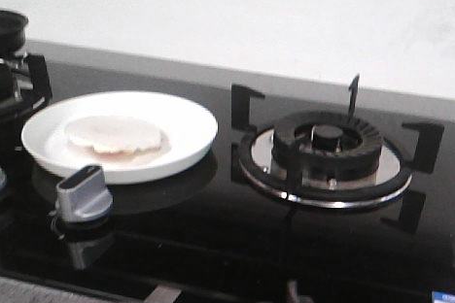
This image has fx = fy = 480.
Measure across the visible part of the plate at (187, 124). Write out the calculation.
True size: about 17.7 cm
Edge pixels: (21, 137), (213, 137)
Apparent size = 213 - 21 = 192 px
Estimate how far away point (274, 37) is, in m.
0.718
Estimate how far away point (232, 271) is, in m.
0.344
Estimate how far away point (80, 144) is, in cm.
45.1
